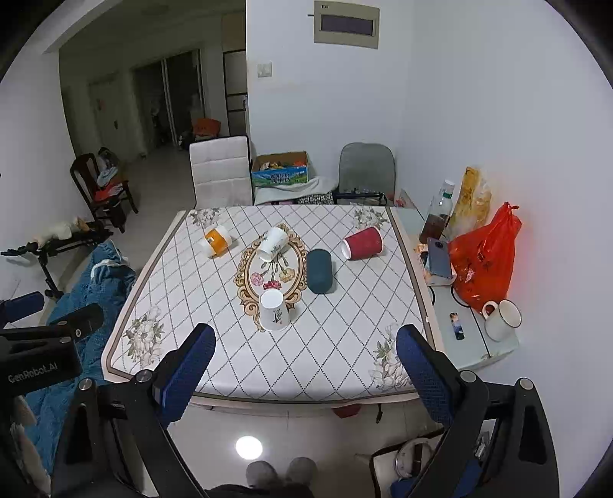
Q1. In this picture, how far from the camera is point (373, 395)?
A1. 47.0 centimetres

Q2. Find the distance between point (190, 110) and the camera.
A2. 308.9 centimetres

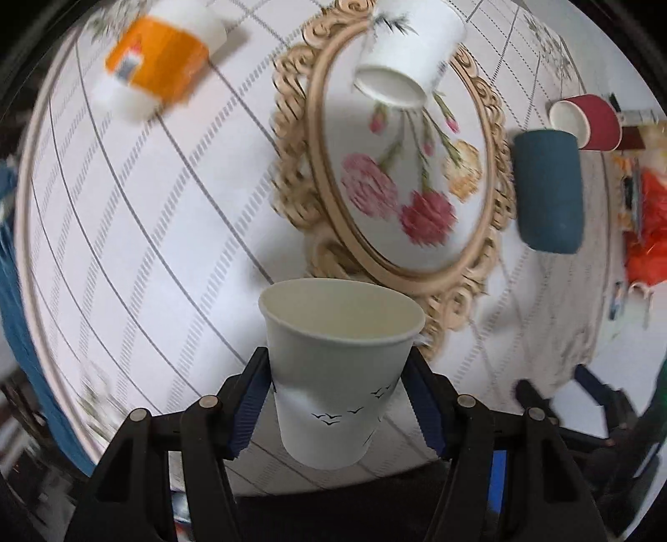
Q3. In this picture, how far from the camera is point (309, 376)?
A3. 8.4 centimetres

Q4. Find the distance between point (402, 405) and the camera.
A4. 21.0 centimetres

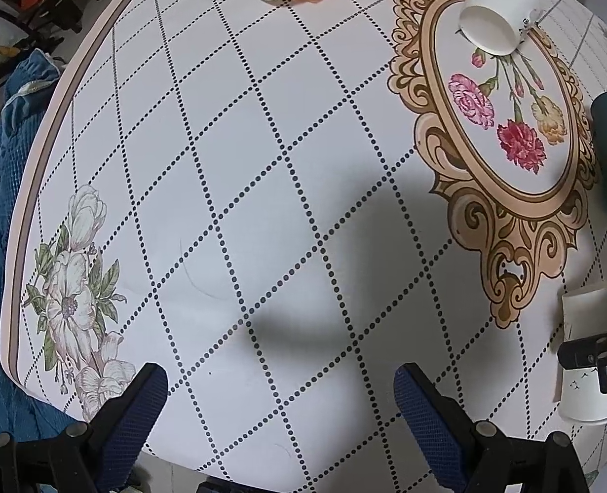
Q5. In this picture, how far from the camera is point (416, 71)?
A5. 19.1 centimetres

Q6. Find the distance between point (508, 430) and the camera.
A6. 15.5 centimetres

